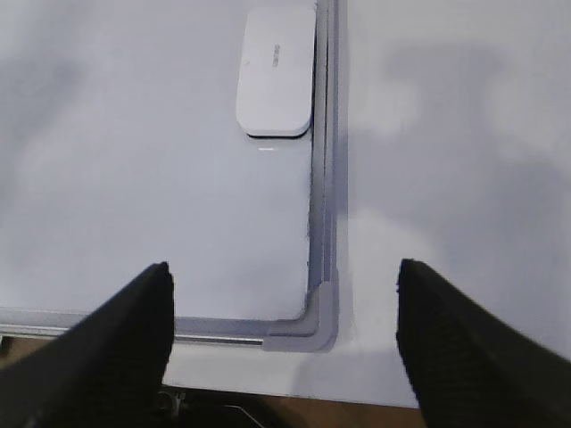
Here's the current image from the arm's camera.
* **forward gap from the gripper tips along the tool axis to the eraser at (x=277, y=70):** 28 cm
